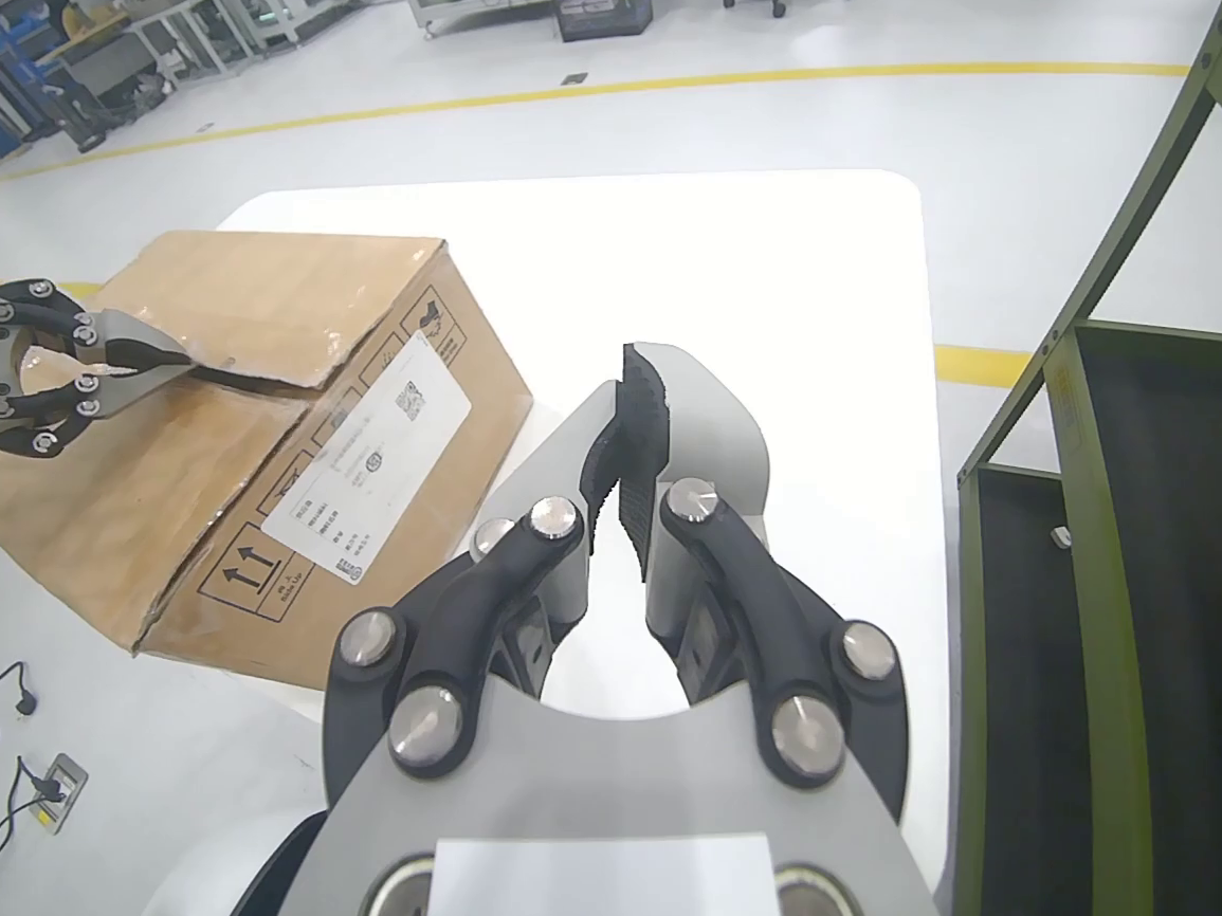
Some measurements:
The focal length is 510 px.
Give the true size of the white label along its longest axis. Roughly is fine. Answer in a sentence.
I'd put the white label at 13 centimetres.
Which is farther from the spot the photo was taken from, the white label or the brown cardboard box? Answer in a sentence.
I'd go with the white label.
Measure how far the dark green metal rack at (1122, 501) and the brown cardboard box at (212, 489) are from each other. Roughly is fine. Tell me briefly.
68 centimetres or so.
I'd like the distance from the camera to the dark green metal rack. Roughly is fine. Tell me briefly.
Close to 43 centimetres.
